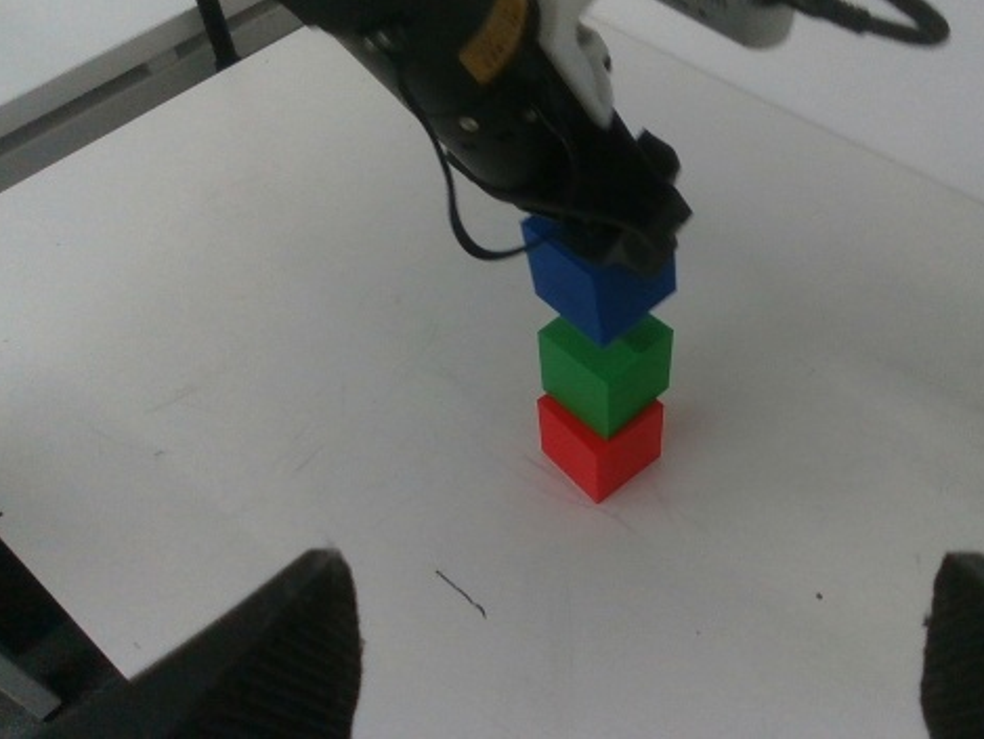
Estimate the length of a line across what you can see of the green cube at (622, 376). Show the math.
Real size ≈ 6.7 cm
Edges: (542, 378), (668, 375)
Apparent size = √((668 − 542)² + (378 − 375)²) = 126 px
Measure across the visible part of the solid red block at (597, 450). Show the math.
Real size ≈ 6.8 cm
Edges: (541, 447), (659, 454)
Apparent size = √((659 − 541)² + (454 − 447)²) = 118 px
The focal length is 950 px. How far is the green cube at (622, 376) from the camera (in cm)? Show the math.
Depth = focal length × real size / apparent size = 950 × 6.7 / 126 = 50.5 cm
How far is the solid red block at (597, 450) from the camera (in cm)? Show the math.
Depth = focal length × real size / apparent size = 950 × 6.8 / 118 = 54.7 cm
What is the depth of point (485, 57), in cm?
28.3
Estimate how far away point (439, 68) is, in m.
0.283
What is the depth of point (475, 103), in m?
0.299
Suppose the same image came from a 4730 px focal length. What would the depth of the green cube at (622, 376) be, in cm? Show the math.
Depth = focal length × real size / apparent size = 4730 × 6.7 / 126 = 251.5 cm
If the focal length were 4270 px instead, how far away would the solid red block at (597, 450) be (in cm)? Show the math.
Depth = focal length × real size / apparent size = 4270 × 6.8 / 118 = 246.1 cm
